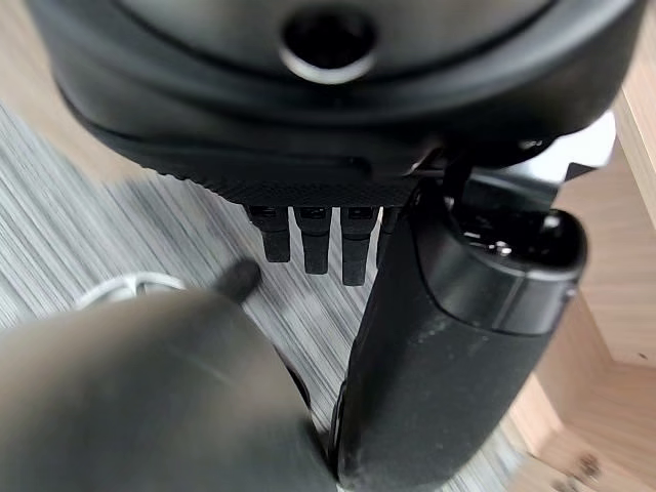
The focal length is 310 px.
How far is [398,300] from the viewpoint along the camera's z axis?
2.47 inches

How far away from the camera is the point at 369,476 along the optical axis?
87mm

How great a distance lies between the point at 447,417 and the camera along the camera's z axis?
0.226 feet

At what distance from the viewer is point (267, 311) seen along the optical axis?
54.9 centimetres

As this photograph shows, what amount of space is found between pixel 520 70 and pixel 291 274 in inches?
21.04

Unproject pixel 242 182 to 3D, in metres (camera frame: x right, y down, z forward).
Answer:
(-0.025, -0.018, 0.076)

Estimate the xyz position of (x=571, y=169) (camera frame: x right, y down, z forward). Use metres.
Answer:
(0.042, -0.016, 0.058)

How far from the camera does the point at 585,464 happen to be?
1.546ft

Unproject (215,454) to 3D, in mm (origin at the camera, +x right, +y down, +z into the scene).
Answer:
(-29, 46, 72)

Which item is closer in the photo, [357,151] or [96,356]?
[357,151]

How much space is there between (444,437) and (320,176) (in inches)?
2.59

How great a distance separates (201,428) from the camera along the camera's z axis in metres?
0.076

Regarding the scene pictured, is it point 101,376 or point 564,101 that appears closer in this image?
point 564,101

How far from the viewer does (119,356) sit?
3.43 inches

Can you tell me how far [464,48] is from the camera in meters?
0.040

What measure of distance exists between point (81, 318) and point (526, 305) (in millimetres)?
128

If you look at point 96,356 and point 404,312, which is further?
point 96,356

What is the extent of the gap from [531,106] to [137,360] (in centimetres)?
10.8

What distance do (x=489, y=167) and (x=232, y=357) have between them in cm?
9.4

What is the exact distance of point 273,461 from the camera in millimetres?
81
